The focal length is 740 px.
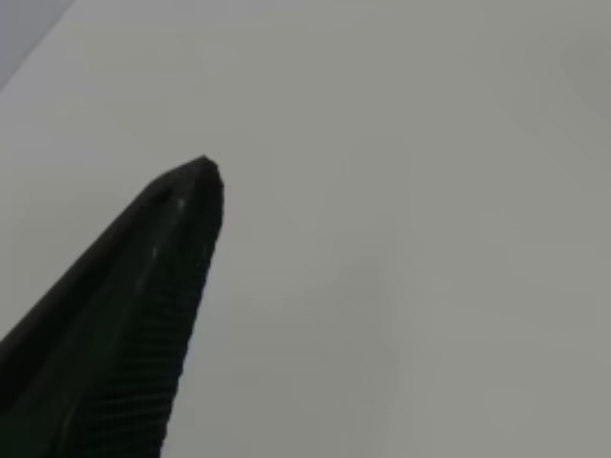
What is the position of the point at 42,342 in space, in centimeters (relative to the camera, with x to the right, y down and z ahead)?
(-2.8, 1.2, 8.6)

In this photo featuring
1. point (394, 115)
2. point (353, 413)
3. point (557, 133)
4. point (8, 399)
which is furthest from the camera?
point (394, 115)

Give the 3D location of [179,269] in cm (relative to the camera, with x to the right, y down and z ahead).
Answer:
(-1.7, 0.5, 10.6)

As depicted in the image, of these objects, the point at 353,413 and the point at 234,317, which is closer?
the point at 353,413

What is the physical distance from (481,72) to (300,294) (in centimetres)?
18.1

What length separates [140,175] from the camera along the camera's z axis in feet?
1.258

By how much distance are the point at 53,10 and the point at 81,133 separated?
135 millimetres

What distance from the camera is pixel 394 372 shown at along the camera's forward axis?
277 mm

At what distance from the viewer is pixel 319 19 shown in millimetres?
472

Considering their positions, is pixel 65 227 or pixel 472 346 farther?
pixel 65 227

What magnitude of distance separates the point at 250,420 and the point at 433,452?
67 millimetres

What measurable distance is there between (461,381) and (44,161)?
24.9 centimetres

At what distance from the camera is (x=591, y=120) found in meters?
0.364

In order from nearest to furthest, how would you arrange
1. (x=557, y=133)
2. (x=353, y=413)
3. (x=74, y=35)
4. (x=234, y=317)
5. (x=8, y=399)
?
(x=8, y=399), (x=353, y=413), (x=234, y=317), (x=557, y=133), (x=74, y=35)

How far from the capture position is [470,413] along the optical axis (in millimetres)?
259

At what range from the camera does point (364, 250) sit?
0.323 meters

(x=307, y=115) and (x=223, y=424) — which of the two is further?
(x=307, y=115)

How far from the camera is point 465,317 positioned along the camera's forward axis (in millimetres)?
289

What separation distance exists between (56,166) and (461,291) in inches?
8.69

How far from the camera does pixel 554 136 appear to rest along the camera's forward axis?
359 mm

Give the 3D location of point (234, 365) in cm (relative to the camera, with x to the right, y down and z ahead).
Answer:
(-2.6, 5.2, 29.2)

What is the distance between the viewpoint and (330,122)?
39.3 cm
